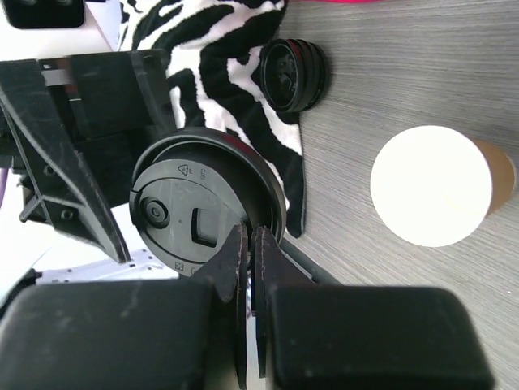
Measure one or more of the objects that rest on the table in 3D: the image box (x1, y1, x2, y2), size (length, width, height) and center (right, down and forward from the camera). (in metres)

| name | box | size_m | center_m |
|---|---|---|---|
| white paper cup | [371, 126, 517, 247] | [0.085, 0.085, 0.091] | [0.158, -0.010, 0.257] |

